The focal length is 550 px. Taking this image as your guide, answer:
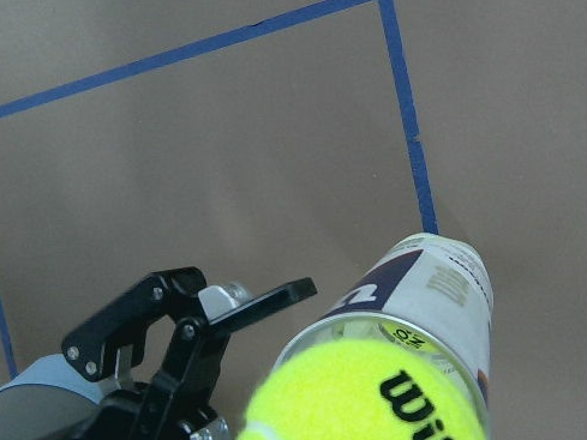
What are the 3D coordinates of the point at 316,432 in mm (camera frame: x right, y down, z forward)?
(5, 46, 121)

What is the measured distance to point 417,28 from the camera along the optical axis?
1.195 ft

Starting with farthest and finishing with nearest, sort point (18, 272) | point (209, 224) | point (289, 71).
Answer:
point (18, 272)
point (209, 224)
point (289, 71)

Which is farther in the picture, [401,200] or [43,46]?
[43,46]

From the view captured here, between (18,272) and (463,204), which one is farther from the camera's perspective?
(18,272)

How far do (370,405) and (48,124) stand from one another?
17.32 inches

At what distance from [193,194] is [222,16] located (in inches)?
5.41

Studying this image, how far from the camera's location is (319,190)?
1.321ft

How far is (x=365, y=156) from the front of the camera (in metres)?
0.388

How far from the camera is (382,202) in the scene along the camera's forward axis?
38.7 cm

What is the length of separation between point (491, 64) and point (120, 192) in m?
0.303

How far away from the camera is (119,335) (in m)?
0.201

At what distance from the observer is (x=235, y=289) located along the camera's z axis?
0.607 feet

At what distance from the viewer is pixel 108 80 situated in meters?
0.452

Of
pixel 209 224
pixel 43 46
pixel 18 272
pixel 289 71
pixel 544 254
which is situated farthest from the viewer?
pixel 18 272

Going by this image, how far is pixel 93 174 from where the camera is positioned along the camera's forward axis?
469 mm

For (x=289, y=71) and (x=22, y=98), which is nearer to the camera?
(x=289, y=71)

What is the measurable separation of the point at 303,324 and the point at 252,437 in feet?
0.979

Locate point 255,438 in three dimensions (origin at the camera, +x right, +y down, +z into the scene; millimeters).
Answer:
(-8, 48, 122)

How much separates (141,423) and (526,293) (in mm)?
268

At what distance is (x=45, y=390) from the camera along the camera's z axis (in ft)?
1.122

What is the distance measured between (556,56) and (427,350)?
243mm

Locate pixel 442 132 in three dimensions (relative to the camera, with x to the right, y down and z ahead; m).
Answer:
(0.100, -0.059, 0.367)
